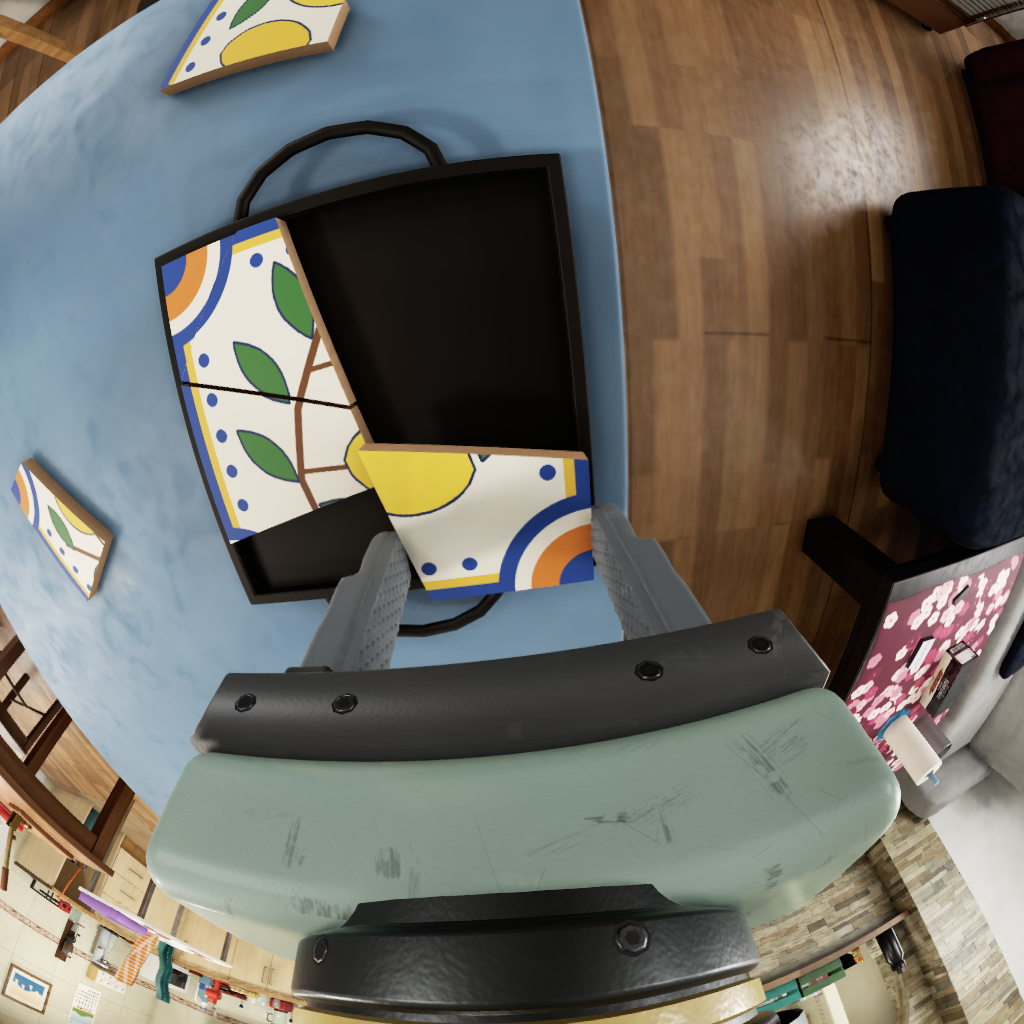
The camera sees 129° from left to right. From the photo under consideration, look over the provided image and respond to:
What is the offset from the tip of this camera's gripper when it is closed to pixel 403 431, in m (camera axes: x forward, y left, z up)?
(0.003, 0.036, 0.041)

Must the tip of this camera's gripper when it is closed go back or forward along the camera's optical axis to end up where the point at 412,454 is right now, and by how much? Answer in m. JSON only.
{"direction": "back", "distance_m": 0.020}

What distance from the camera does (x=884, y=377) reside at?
3.226ft

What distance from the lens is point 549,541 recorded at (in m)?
0.16

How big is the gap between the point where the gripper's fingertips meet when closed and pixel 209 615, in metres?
0.18

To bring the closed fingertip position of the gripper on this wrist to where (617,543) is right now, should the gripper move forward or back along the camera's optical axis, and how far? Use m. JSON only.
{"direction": "back", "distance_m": 0.031}

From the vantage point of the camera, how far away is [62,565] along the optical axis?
0.19 metres

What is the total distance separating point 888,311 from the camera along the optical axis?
35.48 inches

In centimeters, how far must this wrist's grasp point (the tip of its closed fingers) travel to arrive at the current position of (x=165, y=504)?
17.4

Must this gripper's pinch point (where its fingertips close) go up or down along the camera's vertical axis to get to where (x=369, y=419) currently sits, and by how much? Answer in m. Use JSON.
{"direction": "up", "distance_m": 0.046}

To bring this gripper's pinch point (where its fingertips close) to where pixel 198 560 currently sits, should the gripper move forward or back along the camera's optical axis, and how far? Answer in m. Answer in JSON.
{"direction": "forward", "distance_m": 0.036}

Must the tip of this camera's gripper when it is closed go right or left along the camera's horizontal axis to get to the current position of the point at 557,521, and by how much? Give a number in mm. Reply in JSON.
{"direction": "right", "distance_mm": 21}

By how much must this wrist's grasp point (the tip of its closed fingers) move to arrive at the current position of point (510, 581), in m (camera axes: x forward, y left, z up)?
(0.002, -0.005, -0.015)

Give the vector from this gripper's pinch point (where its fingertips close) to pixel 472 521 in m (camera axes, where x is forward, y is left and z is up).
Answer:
(-0.009, 0.008, 0.008)

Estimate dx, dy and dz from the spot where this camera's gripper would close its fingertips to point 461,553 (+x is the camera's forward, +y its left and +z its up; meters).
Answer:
(-0.004, 0.013, -0.004)

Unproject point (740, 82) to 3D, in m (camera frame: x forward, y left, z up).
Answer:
(0.656, -0.563, 1.058)

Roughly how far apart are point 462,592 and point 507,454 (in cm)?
5.5

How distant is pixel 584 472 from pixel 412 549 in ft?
0.21

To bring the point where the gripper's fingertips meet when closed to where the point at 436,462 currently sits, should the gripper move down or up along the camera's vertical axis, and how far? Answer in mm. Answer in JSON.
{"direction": "up", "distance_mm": 27}

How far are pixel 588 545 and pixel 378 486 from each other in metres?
0.08
